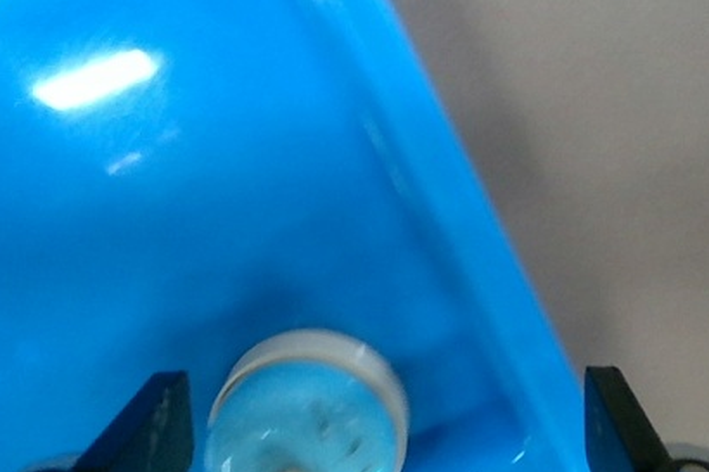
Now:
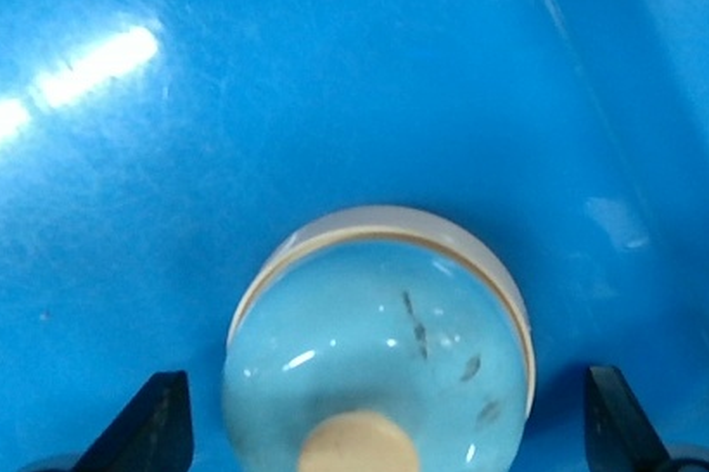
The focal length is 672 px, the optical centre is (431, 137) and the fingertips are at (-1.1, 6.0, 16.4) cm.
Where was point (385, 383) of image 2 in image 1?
[303, 456]
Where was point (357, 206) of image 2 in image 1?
[296, 329]
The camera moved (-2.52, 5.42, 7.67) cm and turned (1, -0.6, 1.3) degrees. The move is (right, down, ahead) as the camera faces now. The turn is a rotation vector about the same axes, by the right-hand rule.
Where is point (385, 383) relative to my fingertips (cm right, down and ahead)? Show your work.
Same point in image 1: (303, 456)
Lens distortion: small
Corrected for the turn = (303, 456) rotated by (-1, 0.6, -1.3) degrees = (317, 473)
Disparity in y = 473 − 383 = 90 px
Pixels from centre = 473 − 137 = 336 px
Depth = (focal length × move down − pixels from centre × move ahead) / disparity = (672 × 5.42 − 336 × 7.67) / 90 = (3642.24 − 2577.12) / 90 = 1065.12 / 90 = 11.8 cm
Right of the camera = (x − centre x) × depth / focal length = (385 − 431) × 11.8 / 672 = -0.8 cm
Down from the camera = (y − centre y) × depth / focal length = (383 − 137) × 11.8 / 672 = 4.3 cm
From the fingertips = (right, down, depth) − fingertips = (-0.8, 4.3, 11.8) − (-1.1, 6.0, 16.4) = (0.3, -1.7, -4.6) cm
Between the fingers? no
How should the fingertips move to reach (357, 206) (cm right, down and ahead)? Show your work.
Same point in image 1: (296, 329)
Lens distortion: small
Corrected for the turn = (296, 329) rotated by (-1, 0.6, -1.3) degrees = (307, 344)
Disparity in y = 344 − 206 = 138 px
Pixels from centre = 344 − 137 = 207 px
Depth = (focal length × move down − pixels from centre × move ahead) / disparity = (672 × 5.42 − 207 × 7.67) / 138 = (3642.24 − 1587.69) / 138 = 2054.55 / 138 = 14.9 cm
Right of the camera = (x − centre x) × depth / focal length = (357 − 431) × 14.9 / 672 = -1.6 cm
Down from the camera = (y − centre y) × depth / focal length = (206 − 137) × 14.9 / 672 = 1.5 cm
From the fingertips = (right, down, depth) − fingertips = (-1.6, 1.5, 14.9) − (-1.1, 6.0, 16.4) = (-0.5, -4.5, -1.5) cm
Between the fingers? no
